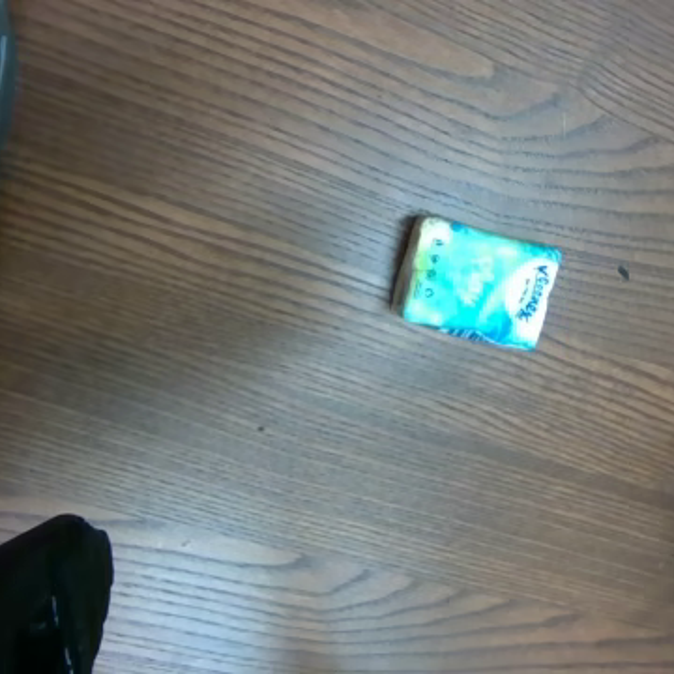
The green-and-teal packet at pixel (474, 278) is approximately 5.1 cm in width.
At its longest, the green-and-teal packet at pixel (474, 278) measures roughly 7.6 cm.
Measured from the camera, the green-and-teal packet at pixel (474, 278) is 29.8 cm away.
